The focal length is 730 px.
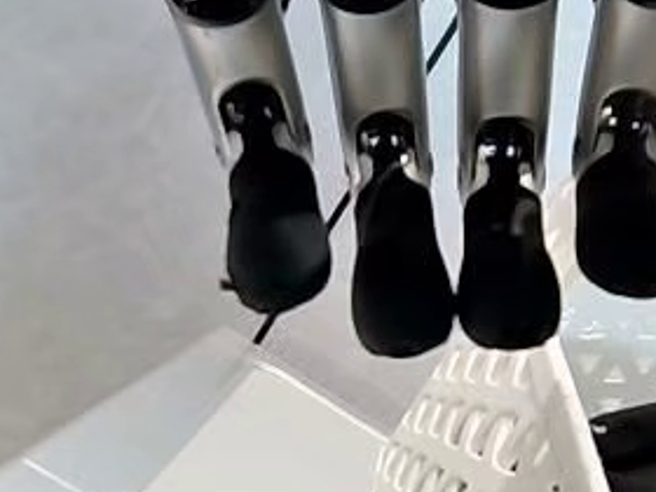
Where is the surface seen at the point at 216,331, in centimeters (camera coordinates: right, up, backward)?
(-6.8, -5.5, -47.9)

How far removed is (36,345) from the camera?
0.48 m

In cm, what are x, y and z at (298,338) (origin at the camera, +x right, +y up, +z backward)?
(-1.7, -6.0, -47.7)

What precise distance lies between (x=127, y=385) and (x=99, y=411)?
0.02 metres

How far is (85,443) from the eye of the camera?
0.48 m

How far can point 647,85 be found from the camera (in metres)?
0.11

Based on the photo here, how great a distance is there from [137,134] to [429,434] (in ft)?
1.09

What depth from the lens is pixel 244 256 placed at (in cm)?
12.1

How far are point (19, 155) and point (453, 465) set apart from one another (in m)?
0.39

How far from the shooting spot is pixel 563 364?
0.490 ft

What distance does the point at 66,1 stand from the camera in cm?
48.0

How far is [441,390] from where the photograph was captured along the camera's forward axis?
223mm

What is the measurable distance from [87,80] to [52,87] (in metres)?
0.02

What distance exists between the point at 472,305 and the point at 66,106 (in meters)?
0.42

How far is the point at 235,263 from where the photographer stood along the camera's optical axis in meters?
0.12

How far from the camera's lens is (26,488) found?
19.11 inches

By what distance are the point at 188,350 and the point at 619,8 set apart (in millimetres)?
410

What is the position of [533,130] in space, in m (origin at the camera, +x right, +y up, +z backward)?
(0.037, 0.021, -0.130)

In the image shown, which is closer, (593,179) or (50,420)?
(593,179)

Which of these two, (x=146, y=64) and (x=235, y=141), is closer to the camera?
(x=235, y=141)
